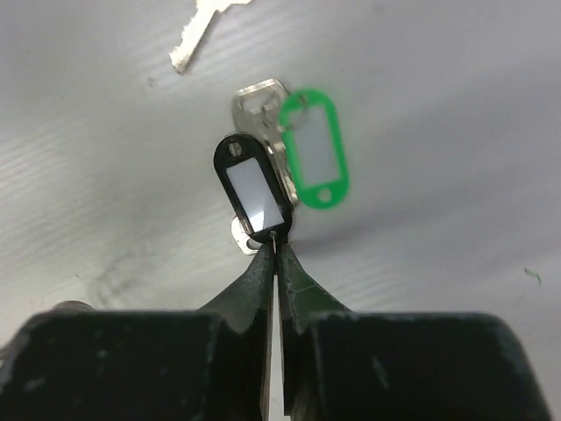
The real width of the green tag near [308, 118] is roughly 0.022 m.
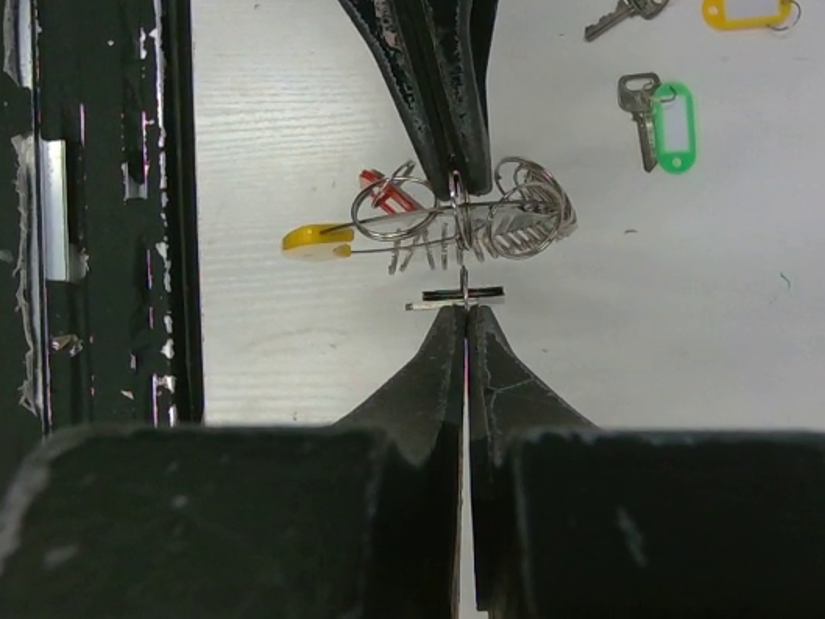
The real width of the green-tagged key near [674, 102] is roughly 0.021 m.
